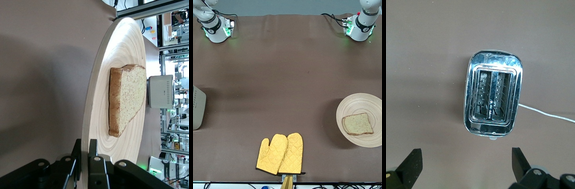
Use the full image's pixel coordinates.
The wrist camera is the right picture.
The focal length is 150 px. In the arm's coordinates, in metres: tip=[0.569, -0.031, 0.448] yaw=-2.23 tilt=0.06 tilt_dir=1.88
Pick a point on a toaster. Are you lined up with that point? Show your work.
Toaster: at (494, 97)
Going straight down, the gripper lands at: (475, 100)
Gap right in the image ≈ 0.053 m
Gap up in the image ≈ 0.010 m
Image right, in the arm's axes = (cos(yaw), sin(yaw)) = (cos(-2.23), sin(-2.23)) = (-0.612, -0.790)
Image up, in the arm's axes = (-sin(yaw), cos(yaw)) = (0.790, -0.612)
Move = gap right · image right + gap up · image up = 0.053 · (-0.612, -0.790) + 0.010 · (0.790, -0.612) = (-0.025, -0.048) m
Target = tip + move = (0.569, -0.031) + (-0.025, -0.048) = (0.544, -0.079) m
Distance to move = √((-0.025)² + (-0.048)²) = 0.054 m
Lined up (within 0.02 m)? 0.054 ≥ 0.02, so no
